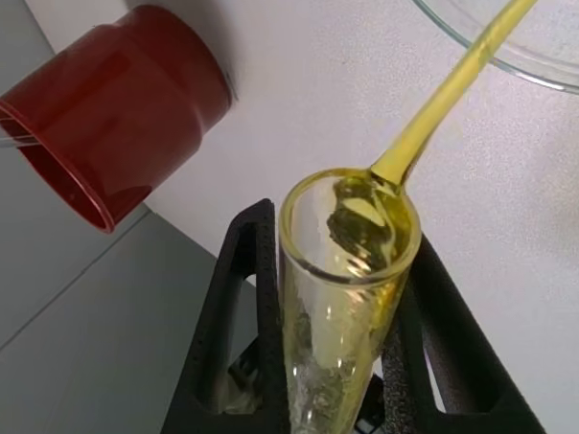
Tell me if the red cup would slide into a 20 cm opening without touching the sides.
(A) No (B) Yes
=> B
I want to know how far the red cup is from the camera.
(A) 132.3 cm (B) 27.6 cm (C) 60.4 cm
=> B
